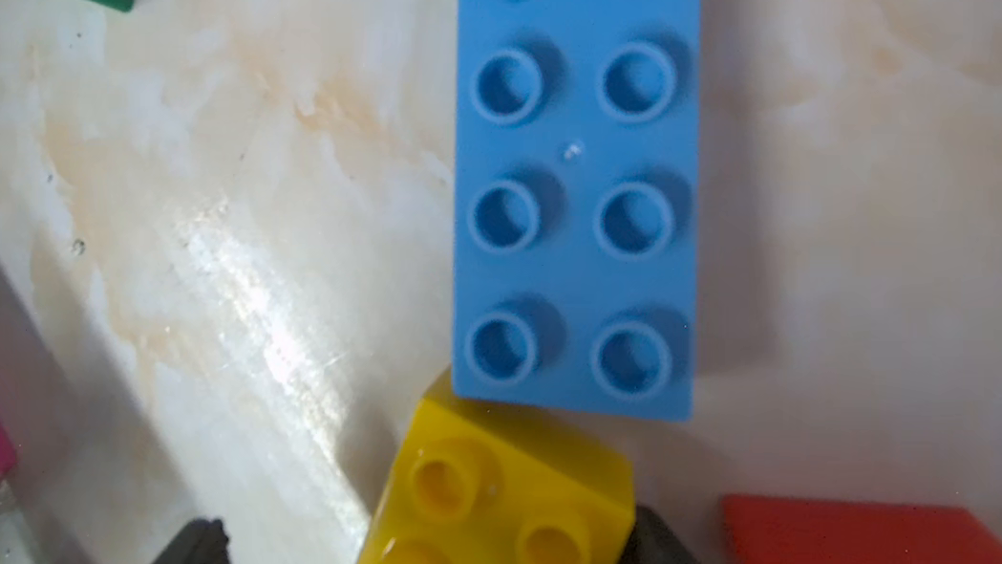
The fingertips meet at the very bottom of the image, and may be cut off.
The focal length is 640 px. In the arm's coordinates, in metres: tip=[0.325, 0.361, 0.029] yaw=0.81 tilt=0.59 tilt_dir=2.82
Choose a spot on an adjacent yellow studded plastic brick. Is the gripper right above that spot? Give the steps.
Adjacent yellow studded plastic brick: pixel (503, 521)
Spot straight below the gripper: (427, 559)
Gap right in the image ≈ 0.012 m
Gap up in the image ≈ 0.007 m
Image right, in the arm's axes = (cos(yaw), sin(yaw)) = (cos(0.81), sin(0.81)) = (0.689, 0.724)
Image up, in the arm's axes = (-sin(yaw), cos(yaw)) = (-0.724, 0.689)
Move = gap right × image right + gap up × image up = 0.012 × (0.689, 0.724) + 0.007 × (-0.724, 0.689) = (0.003, 0.014) m
Goal = tip + move = (0.325, 0.361) + (0.003, 0.014) = (0.328, 0.375) m
Length of the move = √(0.003² + 0.014²) = 0.014 m
Lined up (within 0.02 m)? 0.014 < 0.02, so yes
